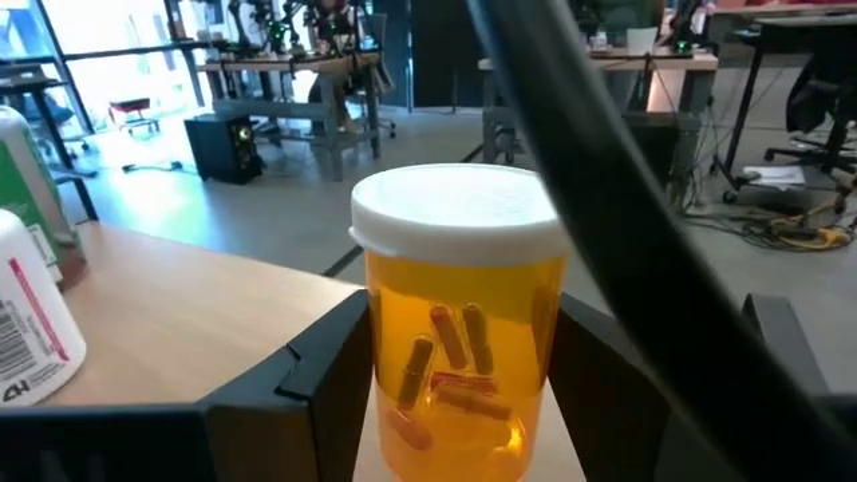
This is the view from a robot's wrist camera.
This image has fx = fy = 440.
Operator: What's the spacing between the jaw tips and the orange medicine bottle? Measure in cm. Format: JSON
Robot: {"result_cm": 3.2}
